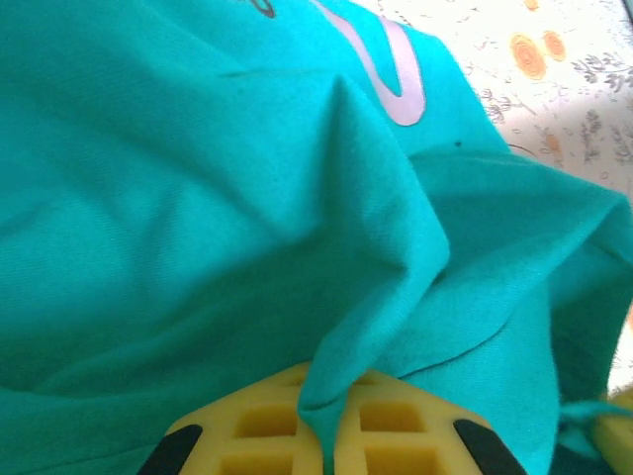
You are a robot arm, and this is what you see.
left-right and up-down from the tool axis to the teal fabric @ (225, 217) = Left 3 centimeters / up 3 centimeters.
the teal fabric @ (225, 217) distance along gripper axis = 2 centimeters.
